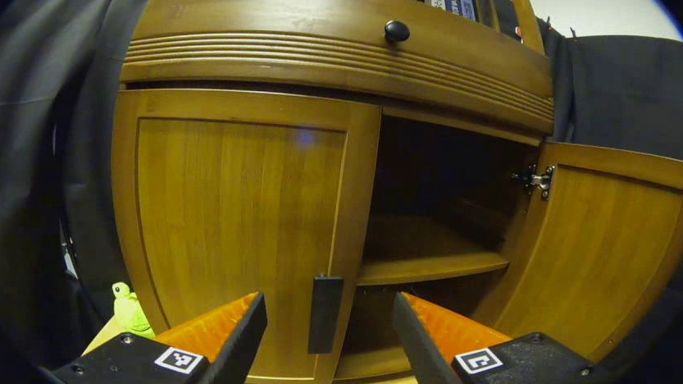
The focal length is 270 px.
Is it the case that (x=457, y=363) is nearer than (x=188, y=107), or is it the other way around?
(x=457, y=363)

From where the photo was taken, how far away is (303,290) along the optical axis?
256 mm

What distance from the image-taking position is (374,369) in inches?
13.11

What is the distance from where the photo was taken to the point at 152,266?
0.729 feet

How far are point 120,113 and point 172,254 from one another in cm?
16.9

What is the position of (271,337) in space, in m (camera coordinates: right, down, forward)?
(-0.083, 0.206, 0.271)

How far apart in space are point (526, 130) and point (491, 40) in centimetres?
13.3

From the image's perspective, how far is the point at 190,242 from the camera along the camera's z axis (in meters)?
0.22

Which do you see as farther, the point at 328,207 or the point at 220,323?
the point at 328,207

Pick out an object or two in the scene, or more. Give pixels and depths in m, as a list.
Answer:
- small green toy (129,307): 0.301 m
- shoe cabinet (332,45): 0.195 m
- round dark knob (396,31): 0.189 m

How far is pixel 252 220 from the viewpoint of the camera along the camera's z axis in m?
0.23

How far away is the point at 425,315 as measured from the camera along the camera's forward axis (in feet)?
0.39

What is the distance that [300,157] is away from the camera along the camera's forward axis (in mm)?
219

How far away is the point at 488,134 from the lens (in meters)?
0.25

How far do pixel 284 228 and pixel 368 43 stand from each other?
207 millimetres

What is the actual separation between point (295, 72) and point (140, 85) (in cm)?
15.3

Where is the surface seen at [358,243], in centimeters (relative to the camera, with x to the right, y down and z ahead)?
(1.7, 5.7, 25.1)

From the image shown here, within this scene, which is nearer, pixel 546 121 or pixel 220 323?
pixel 220 323
